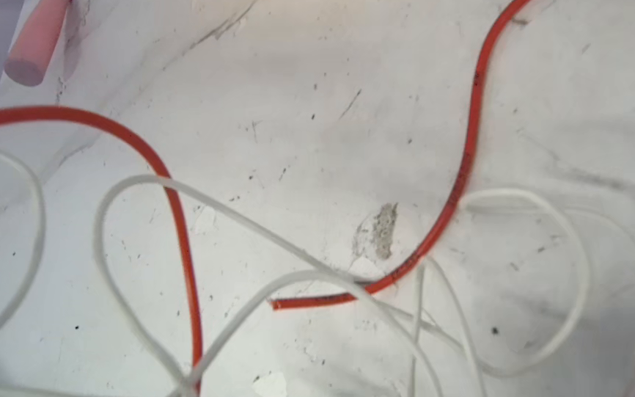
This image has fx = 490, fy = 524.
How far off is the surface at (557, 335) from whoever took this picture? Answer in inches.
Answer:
4.8 in.
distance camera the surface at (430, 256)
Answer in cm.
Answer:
15.2 cm.
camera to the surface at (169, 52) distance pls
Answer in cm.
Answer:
29.8 cm.
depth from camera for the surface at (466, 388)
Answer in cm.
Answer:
13.6 cm.
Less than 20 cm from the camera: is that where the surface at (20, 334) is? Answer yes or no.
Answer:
No.
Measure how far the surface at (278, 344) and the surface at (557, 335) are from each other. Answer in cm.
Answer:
10.2 cm.
